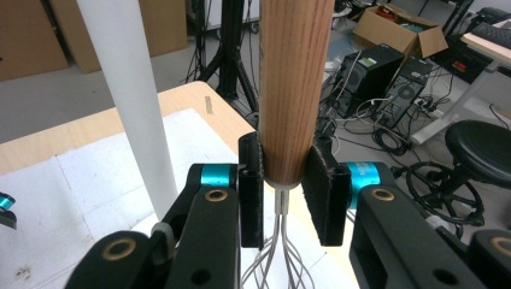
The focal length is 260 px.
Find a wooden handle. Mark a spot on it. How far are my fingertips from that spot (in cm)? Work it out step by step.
Where the fingertips would meet: pixel (276, 159), depth ~ 11.2 cm
Wooden handle: pixel (295, 21), depth ~ 7.0 cm
Ahead = object depth - fingertip depth = 7.0 - 11.2 = -4.2 cm
Right of the fingertips ~ 0.2 cm
Down from the fingertips ~ -3.9 cm
Total distance = sqrt(ahead**2 + right**2 + down**2) = sqrt((-4.2)**2 + 0.2**2 + (-3.9)**2) = 5.7 cm
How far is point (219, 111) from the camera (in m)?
0.594
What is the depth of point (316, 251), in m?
0.390
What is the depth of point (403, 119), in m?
1.682
